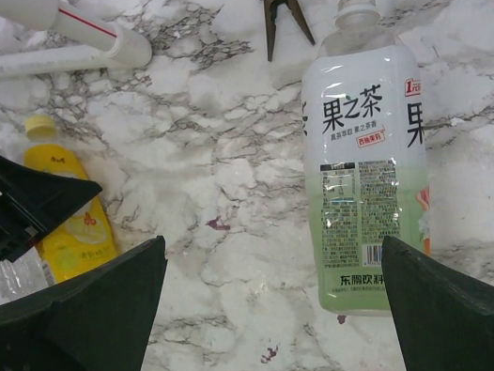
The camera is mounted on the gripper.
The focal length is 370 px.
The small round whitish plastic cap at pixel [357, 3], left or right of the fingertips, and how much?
Right: 5.7 cm
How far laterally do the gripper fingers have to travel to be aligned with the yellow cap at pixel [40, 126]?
Left: 28.4 cm
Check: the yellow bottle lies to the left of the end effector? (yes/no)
Yes
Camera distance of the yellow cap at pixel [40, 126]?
Approximately 43.1 cm
